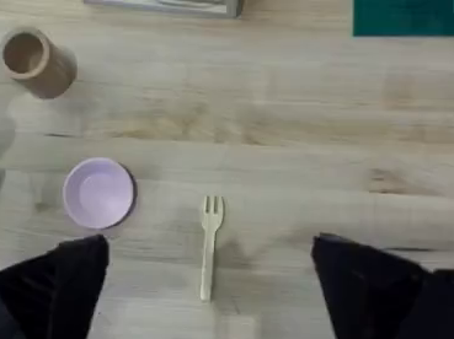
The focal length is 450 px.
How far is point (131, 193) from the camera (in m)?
0.491
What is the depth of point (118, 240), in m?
0.499
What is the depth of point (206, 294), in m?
0.481
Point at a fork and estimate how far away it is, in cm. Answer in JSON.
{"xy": [208, 247], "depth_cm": 48.8}
